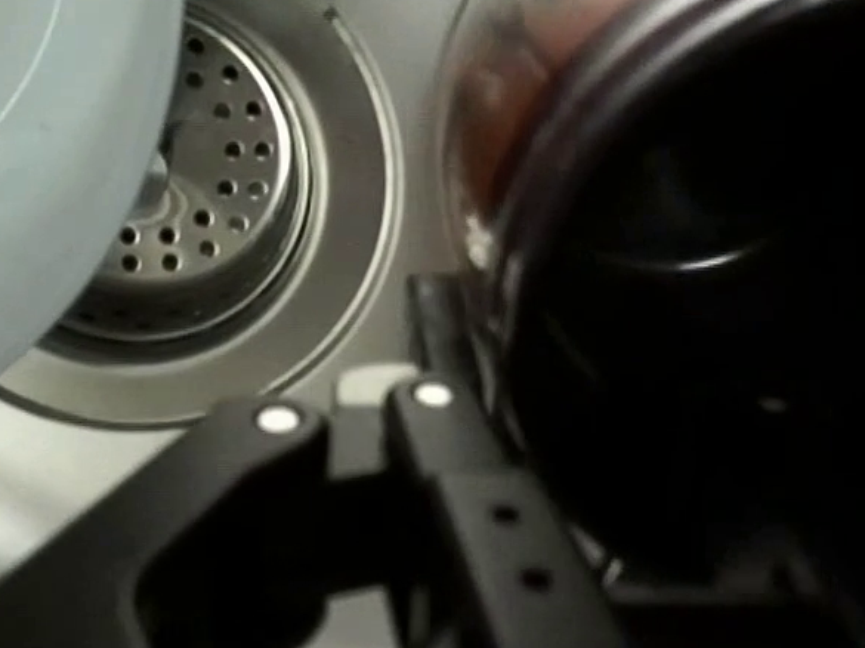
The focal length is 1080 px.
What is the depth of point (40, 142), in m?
0.222
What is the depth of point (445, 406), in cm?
12.6
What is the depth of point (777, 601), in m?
0.098
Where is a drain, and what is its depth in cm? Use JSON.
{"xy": [210, 233], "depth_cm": 24.6}
